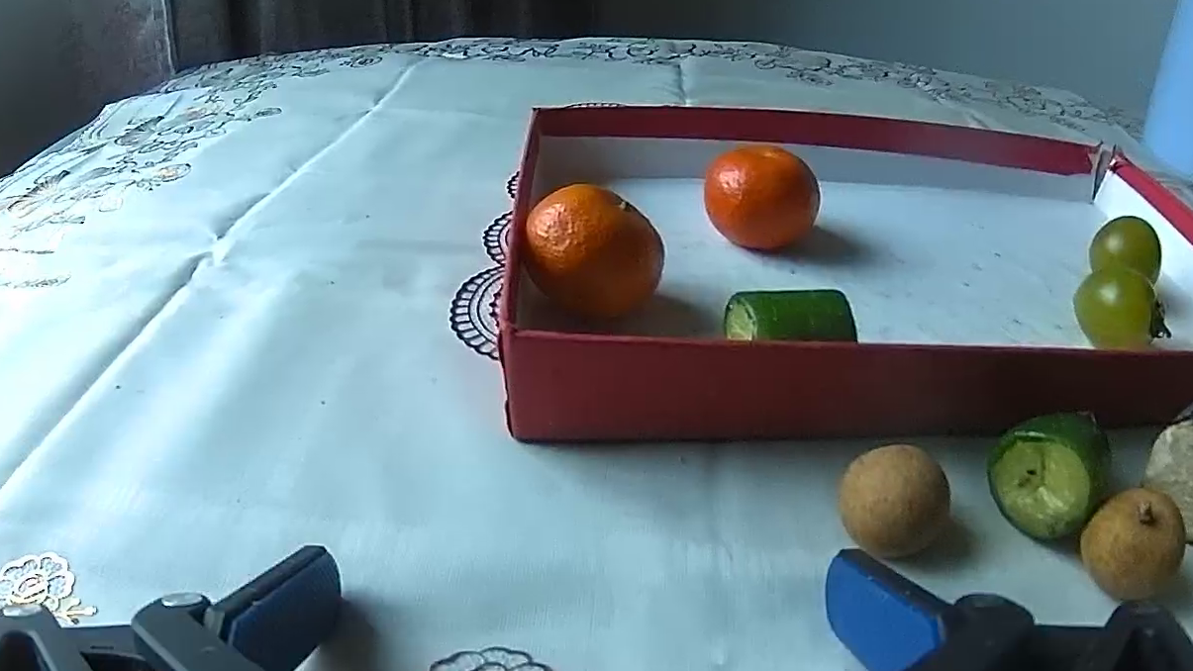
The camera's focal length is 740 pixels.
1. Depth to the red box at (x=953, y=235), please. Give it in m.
0.297m.
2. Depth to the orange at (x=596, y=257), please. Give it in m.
0.215m.
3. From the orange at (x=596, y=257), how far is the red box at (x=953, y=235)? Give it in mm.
183mm.
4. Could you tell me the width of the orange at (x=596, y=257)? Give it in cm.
4.5cm.
